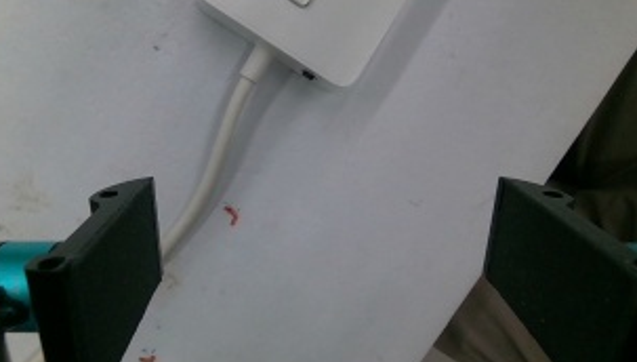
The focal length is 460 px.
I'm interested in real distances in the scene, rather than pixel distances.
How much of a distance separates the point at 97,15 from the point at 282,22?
93 millimetres

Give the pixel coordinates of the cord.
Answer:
[217,163]

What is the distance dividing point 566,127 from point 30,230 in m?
0.299

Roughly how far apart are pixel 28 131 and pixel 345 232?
0.174 meters

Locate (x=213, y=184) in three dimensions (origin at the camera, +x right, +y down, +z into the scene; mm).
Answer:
(-55, 2, 232)

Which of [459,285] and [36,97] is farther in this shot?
[459,285]

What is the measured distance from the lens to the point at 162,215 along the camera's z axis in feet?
0.777

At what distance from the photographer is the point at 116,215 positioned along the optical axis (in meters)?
0.084

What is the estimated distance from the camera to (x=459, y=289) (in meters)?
0.273

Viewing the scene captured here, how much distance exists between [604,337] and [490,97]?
0.201 metres

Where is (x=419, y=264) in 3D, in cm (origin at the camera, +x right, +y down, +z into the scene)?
(5.8, 4.8, 26.6)

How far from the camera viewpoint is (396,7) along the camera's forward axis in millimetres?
214

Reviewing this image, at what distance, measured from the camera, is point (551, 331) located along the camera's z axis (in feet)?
0.297

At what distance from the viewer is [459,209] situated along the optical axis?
0.872 feet

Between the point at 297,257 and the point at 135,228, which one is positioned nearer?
the point at 135,228

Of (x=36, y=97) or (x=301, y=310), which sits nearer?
(x=36, y=97)

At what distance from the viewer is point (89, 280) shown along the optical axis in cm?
7.1

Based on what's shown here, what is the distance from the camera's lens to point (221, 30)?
0.229 m
